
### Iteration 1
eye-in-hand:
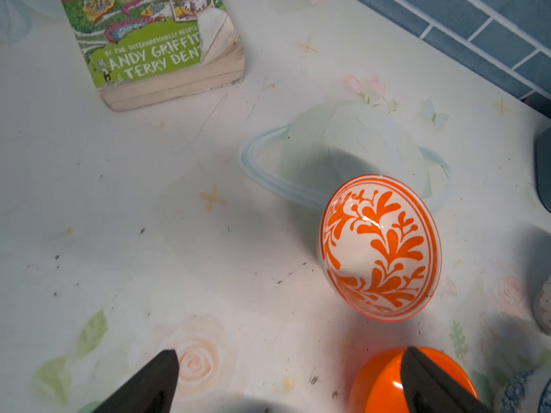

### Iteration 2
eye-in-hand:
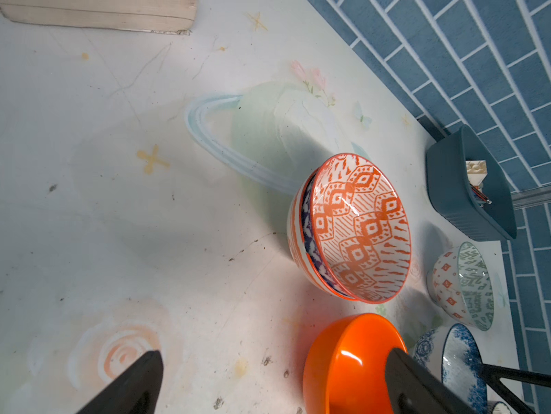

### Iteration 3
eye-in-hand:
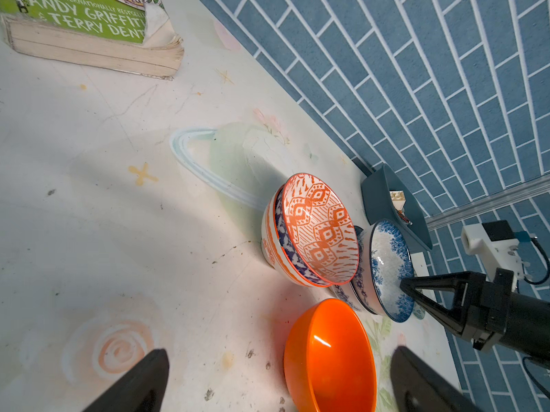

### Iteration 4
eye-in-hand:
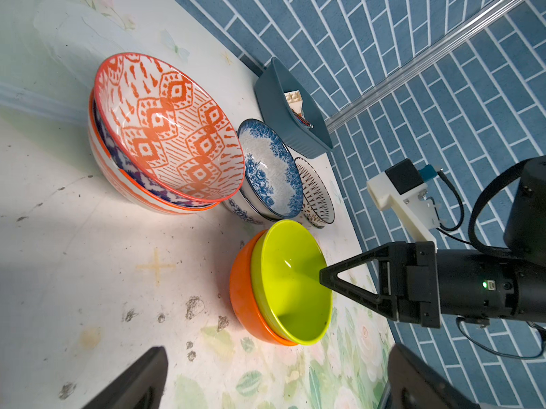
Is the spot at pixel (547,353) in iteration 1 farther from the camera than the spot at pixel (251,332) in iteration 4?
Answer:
Yes
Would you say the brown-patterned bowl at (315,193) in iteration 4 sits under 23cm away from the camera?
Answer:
No
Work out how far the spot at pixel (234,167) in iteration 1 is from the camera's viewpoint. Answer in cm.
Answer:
23.9cm
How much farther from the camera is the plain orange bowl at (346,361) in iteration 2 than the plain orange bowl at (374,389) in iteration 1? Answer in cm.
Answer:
7.0cm
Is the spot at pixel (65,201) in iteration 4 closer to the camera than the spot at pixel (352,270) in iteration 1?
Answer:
Yes
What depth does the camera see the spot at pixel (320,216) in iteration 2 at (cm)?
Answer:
23.1cm
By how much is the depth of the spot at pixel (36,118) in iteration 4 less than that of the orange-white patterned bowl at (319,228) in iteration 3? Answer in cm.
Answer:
11.9cm
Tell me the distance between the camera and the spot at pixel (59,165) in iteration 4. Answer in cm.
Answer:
17.4cm
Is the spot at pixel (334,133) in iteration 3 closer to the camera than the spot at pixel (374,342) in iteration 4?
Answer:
No
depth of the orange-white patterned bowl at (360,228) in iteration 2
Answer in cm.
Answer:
24.1cm
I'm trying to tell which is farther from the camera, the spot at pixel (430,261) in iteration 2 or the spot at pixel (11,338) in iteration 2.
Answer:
The spot at pixel (430,261) in iteration 2
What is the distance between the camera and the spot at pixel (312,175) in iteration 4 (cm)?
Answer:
41.1cm
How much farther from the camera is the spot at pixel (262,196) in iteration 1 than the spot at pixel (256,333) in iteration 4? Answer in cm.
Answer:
3.6cm
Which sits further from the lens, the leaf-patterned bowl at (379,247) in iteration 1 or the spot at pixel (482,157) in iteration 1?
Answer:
The spot at pixel (482,157) in iteration 1
